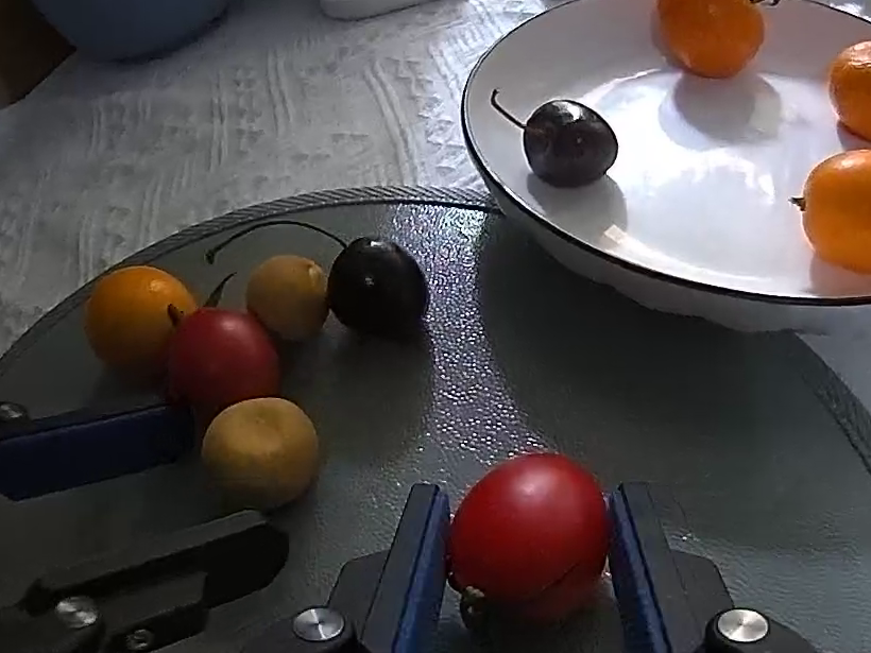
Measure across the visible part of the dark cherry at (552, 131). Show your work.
Physical span ≈ 2.3 cm
Endpoints: (524, 149), (591, 108)
Span in pixels = sqrt((591 - 524)^2 + (149 - 108)^2) = 79 px
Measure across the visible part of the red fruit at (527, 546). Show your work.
Physical span ≈ 3.1 cm
Endpoints: (510, 615), (551, 452)
Span in pixels = sqrt((551 - 510)^2 + (615 - 452)^2) = 168 px
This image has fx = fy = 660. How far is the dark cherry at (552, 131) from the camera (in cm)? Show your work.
Distance from the camera = focal length * physical span / span in pixels = 660 * 2.3 / 79 = 19.2 cm
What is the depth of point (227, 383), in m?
0.146
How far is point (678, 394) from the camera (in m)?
0.154
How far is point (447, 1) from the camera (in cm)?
30.9
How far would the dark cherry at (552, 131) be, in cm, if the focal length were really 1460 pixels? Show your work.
Distance from the camera = focal length * physical span / span in pixels = 1460 * 2.3 / 79 = 42.5 cm
